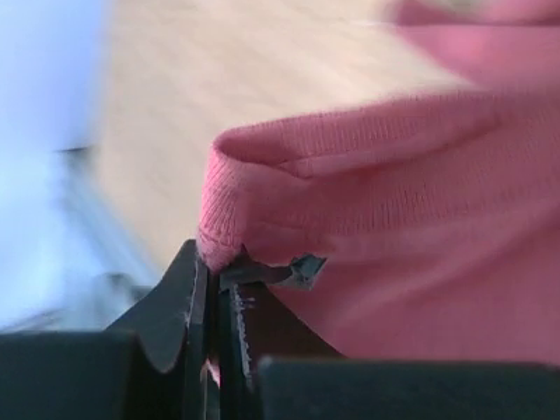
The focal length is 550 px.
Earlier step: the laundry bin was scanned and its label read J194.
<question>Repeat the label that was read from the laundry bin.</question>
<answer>J194</answer>
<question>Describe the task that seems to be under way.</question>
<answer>The gripper seems to be grasping a piece of fabric by its edge, perhaps to move or fold it.</answer>
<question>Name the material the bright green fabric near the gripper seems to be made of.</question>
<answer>The fabric is pinkish-red, not green; it looks knitted.</answer>
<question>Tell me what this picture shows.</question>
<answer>A close-up of dark gripper jaws at the edge of a pinkish-red knitted fabric, with a blurry beige surface and pale blue shapes behind.</answer>
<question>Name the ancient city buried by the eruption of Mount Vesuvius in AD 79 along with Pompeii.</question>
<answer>Herculaneum</answer>
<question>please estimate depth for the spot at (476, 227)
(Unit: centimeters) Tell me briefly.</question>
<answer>The camera is 17 cm from the spot at (476, 227).</answer>
